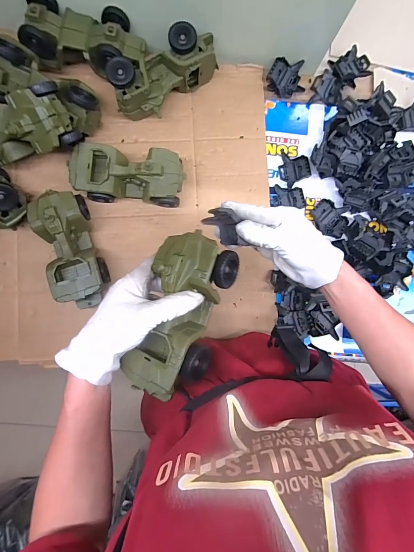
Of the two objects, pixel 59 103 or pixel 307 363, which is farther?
pixel 59 103

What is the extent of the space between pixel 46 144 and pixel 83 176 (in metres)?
0.06

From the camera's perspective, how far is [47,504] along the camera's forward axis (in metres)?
0.29

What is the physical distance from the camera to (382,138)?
0.54 metres

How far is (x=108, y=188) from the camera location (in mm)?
478

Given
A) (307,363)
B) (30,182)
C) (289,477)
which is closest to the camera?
(289,477)

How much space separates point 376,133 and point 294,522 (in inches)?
23.55

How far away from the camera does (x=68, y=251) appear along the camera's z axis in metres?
0.47

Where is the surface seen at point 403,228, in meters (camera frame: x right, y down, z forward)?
(0.362, -0.087, 0.549)

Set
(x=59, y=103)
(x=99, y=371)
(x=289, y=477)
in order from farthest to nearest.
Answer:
(x=59, y=103) → (x=99, y=371) → (x=289, y=477)

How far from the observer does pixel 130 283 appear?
1.086ft

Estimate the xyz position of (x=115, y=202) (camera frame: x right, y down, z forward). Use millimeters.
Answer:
(-167, -134, 544)

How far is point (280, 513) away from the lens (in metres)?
0.18

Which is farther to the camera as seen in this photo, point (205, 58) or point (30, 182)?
point (30, 182)

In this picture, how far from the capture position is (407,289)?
0.53 metres

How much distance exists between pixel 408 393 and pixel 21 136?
59.2cm

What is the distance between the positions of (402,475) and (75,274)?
470 millimetres

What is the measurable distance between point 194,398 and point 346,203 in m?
0.42

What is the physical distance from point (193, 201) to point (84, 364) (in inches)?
13.67

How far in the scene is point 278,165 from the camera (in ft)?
1.82

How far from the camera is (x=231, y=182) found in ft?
1.80

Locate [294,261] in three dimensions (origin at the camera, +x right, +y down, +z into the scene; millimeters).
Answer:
(100, -16, 342)

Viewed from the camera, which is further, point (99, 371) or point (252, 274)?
point (252, 274)
